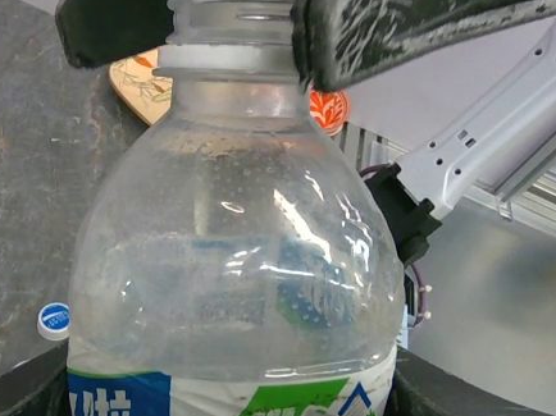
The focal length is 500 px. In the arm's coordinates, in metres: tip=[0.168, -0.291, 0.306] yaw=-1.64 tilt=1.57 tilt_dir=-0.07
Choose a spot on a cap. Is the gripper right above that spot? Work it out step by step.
Cap: pixel (53, 318)
Going straight down, the gripper lands at: (230, 315)
Gap right in the image ≈ -0.080 m
Gap up in the image ≈ 0.150 m
Image right, in the arm's axes = (cos(yaw), sin(yaw)) = (cos(-1.64), sin(-1.64)) = (-0.069, -0.998)
Image up, in the arm's axes = (-sin(yaw), cos(yaw)) = (0.998, -0.069)
Move = gap right · image right + gap up · image up = -0.080 · (-0.069, -0.998) + 0.150 · (0.998, -0.069) = (0.155, 0.069) m
Goal = tip + move = (0.168, -0.291) + (0.155, 0.069) = (0.323, -0.222) m
Distance to move = √(0.155² + 0.069²) = 0.170 m
Lined up (within 0.02 m)? 0.170 ≥ 0.02, so no
